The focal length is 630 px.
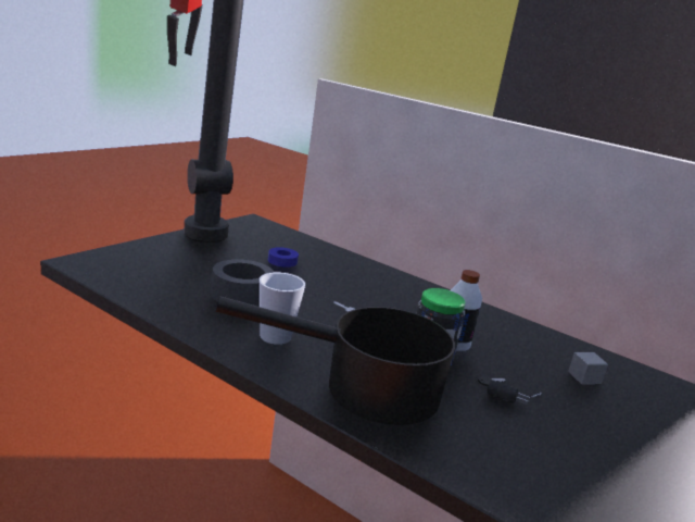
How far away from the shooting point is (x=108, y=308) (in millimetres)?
1068

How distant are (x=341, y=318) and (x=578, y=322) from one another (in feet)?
2.380

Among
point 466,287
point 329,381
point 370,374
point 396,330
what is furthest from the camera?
point 466,287

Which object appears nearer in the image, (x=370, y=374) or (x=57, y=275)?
(x=370, y=374)

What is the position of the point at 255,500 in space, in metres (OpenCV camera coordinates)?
(-0.283, 0.738, 1.938)

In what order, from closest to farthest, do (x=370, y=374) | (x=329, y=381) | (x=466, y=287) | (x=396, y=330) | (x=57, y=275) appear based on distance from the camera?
(x=370, y=374), (x=329, y=381), (x=396, y=330), (x=466, y=287), (x=57, y=275)

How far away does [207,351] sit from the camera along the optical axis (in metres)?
0.951

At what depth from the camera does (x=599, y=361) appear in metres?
1.030

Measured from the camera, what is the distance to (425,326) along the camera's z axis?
0.955 meters

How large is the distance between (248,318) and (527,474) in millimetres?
412

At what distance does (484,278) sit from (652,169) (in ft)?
1.452

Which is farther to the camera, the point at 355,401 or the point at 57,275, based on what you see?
the point at 57,275

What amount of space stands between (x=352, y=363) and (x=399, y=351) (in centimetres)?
16.6

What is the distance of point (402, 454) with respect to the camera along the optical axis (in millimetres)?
792

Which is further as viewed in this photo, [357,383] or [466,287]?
[466,287]

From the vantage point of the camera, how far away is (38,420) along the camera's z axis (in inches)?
84.02

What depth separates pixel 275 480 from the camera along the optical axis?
203.5cm

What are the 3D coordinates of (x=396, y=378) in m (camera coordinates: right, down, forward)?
(0.064, 0.154, 0.819)

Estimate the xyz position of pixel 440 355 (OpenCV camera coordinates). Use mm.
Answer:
(138, 139, 932)

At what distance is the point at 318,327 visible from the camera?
2.845 feet

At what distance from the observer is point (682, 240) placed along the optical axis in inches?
49.26

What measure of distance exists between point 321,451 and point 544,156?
3.716 feet

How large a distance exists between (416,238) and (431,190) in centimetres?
13.1
